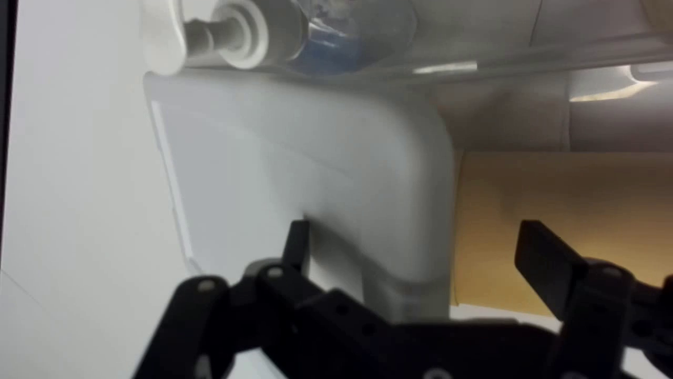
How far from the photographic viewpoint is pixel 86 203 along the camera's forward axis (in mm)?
476

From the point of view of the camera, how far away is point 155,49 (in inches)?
4.48

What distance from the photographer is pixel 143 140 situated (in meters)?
0.386

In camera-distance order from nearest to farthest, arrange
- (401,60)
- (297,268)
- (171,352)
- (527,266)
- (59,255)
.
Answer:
1. (171,352)
2. (297,268)
3. (527,266)
4. (401,60)
5. (59,255)

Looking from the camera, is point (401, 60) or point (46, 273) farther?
point (46, 273)

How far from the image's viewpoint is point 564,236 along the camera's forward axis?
187 mm

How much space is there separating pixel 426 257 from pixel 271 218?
0.258 ft

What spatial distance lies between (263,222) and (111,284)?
1.527 feet

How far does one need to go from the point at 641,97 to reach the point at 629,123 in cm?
1.5

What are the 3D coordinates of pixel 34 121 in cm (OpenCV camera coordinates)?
(-35.6, -8.2, 45.2)

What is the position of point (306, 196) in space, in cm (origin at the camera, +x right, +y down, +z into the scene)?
(-1.2, 0.2, 14.8)

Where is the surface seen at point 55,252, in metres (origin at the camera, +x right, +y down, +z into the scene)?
(-0.411, 0.090, 0.561)

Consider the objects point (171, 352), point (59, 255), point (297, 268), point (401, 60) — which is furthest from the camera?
point (59, 255)

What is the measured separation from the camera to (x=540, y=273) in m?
0.141

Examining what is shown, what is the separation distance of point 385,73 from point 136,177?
0.298 metres

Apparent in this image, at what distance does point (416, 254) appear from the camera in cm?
11.8

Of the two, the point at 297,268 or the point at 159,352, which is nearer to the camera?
the point at 159,352

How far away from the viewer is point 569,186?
0.191 metres

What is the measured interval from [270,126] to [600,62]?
0.610 ft

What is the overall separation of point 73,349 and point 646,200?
837mm

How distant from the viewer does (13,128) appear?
0.475 m

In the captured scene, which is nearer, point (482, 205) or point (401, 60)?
point (482, 205)

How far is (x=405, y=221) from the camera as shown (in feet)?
0.380
